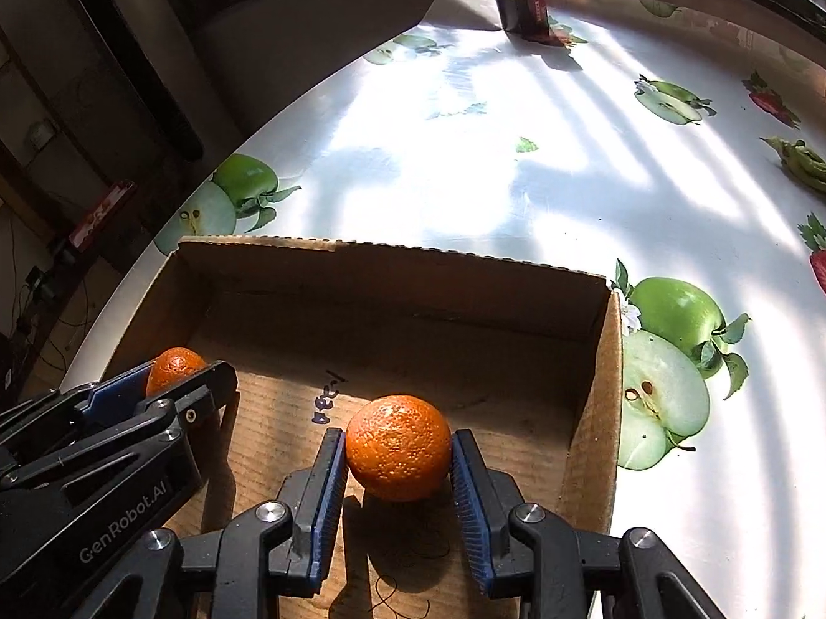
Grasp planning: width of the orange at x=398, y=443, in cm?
3.1
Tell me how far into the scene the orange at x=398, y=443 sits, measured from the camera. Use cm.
10.7
